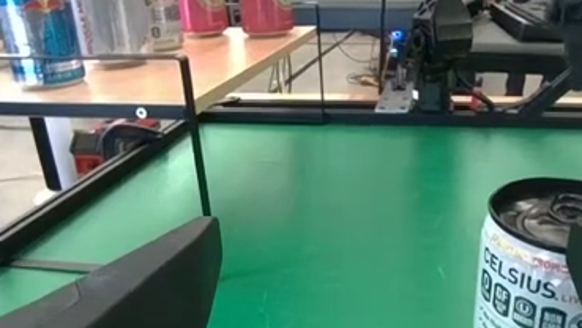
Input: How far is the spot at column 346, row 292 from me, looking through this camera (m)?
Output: 0.386 m
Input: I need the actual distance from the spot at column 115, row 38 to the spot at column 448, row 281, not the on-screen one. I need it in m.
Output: 0.365 m
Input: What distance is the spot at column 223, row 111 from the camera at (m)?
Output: 0.813 m
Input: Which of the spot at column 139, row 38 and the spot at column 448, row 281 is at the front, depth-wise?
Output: the spot at column 448, row 281
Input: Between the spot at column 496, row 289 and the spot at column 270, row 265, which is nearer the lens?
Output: the spot at column 496, row 289
